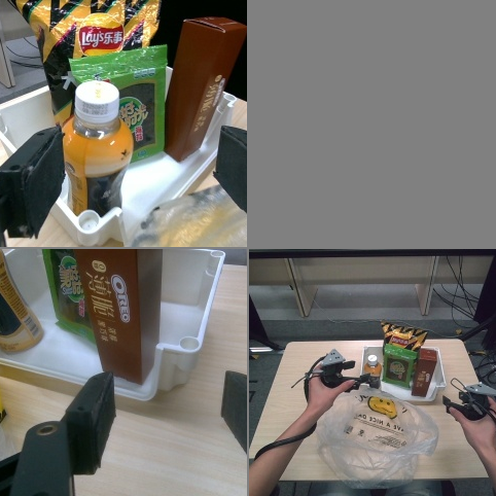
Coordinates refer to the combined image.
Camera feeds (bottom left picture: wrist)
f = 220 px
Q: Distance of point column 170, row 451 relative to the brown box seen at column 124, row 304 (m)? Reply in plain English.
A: Roughly 0.138 meters in a straight line.
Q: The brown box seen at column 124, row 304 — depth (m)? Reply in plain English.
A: It's about 0.181 meters away.
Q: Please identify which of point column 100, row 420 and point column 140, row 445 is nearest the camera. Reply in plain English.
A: Point column 100, row 420 is the nearer one.
